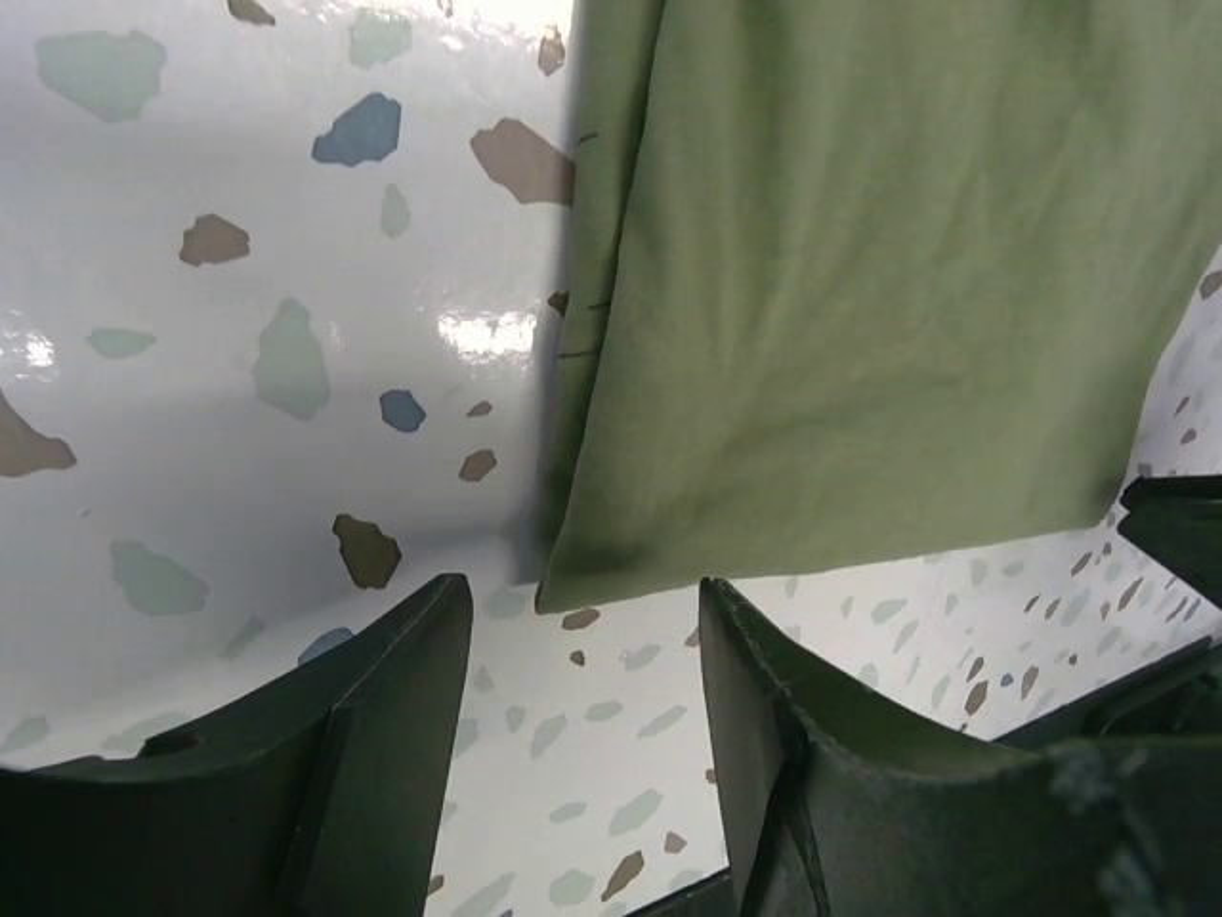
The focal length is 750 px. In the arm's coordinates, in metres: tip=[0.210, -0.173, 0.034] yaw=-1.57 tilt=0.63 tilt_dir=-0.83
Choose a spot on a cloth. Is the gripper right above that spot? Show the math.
Cloth: pixel (892, 243)
Going straight down, the gripper lands at: (550, 551)
Offset right in the picture ≈ 0.090 m
Offset up in the picture ≈ 0.059 m
Picture right, in the arm's axes = (cos(yaw), sin(yaw)) = (cos(-1.57), sin(-1.57)) = (0.001, -1.000)
Picture up, in the arm's axes = (-sin(yaw), cos(yaw)) = (1.000, 0.001)
Move = offset right × picture right + offset up × picture up = 0.090 × (0.001, -1.000) + 0.059 × (1.000, 0.001) = (0.059, -0.090) m
New position = tip + move = (0.210, -0.173) + (0.059, -0.090) = (0.269, -0.263) m
Distance to move = √(0.059² + (-0.090)²) = 0.108 m
Lined up (within 0.02 m)? 0.108 ≥ 0.02, so no
